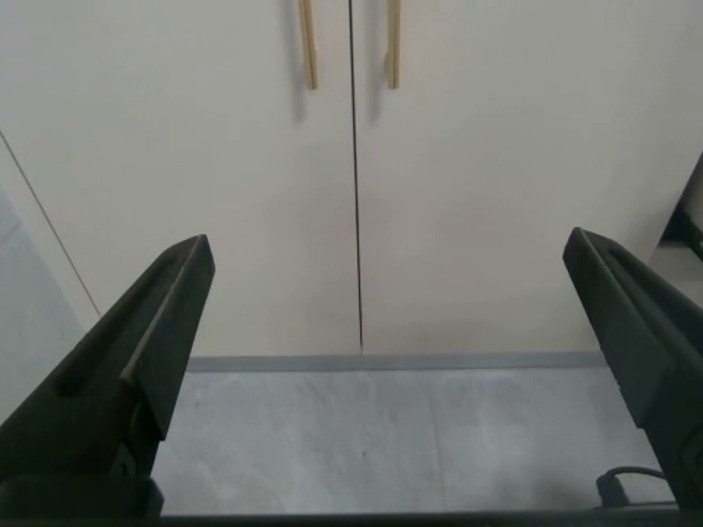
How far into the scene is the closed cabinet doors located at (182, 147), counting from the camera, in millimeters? About 553 mm.
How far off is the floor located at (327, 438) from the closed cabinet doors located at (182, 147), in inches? Approximately 20.4 in.
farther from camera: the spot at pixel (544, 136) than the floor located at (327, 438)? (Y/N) N
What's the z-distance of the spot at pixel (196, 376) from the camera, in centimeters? Roughly 89.0 cm from the viewpoint.
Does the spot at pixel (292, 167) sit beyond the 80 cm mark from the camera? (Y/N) N
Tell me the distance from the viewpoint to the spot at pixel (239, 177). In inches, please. 22.7 in, roughly.
